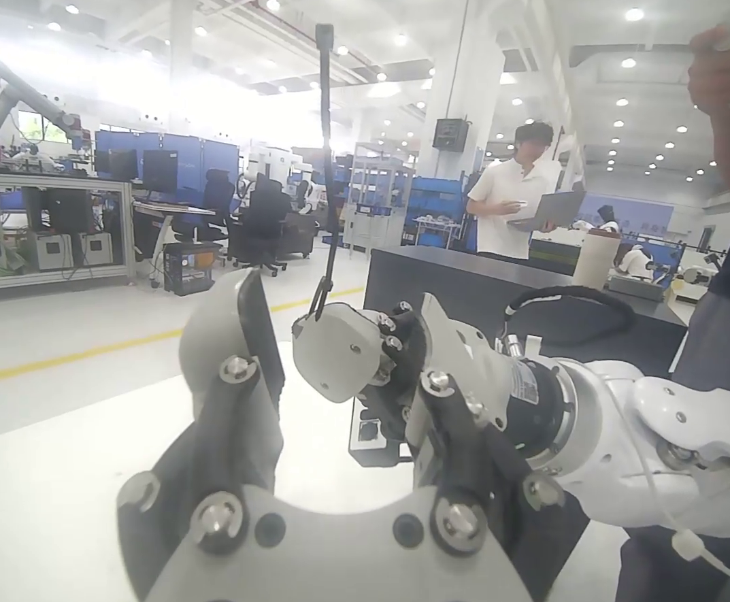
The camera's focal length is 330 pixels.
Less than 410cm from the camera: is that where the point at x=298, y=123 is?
No
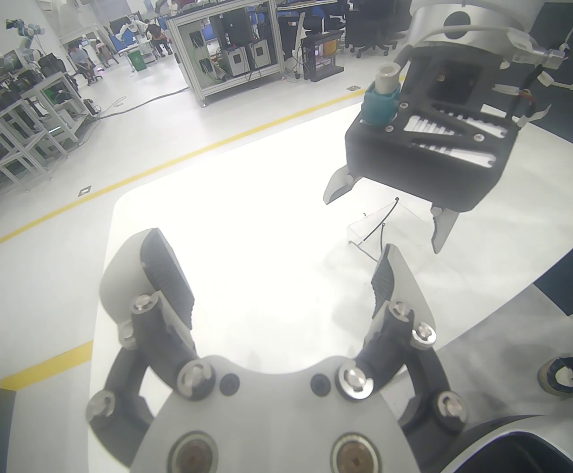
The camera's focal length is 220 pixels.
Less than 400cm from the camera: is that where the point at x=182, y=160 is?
Yes
